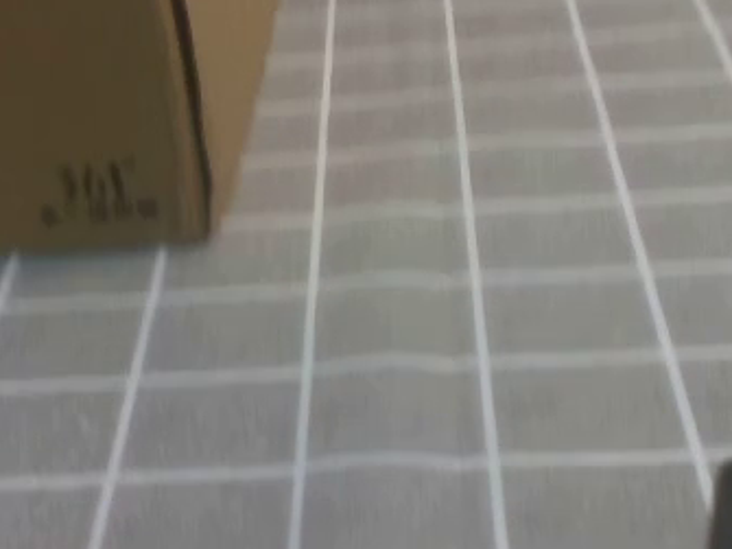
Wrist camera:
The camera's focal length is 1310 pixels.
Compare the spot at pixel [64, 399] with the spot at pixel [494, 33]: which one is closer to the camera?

the spot at pixel [64, 399]

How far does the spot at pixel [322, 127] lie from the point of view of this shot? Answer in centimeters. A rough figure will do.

47 cm

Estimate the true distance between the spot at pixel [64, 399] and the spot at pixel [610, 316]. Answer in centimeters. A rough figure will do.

15 cm

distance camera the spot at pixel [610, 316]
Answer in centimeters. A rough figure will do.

37 cm

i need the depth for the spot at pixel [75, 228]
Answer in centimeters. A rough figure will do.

41 cm

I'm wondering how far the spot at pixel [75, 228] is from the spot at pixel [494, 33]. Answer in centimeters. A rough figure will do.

20 cm

